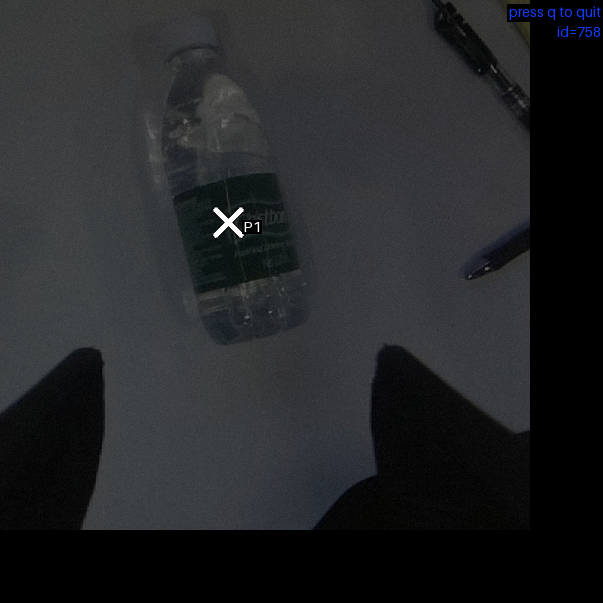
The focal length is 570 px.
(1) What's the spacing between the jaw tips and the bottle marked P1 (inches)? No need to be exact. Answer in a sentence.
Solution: The bottle marked P1 is 7 inches away.
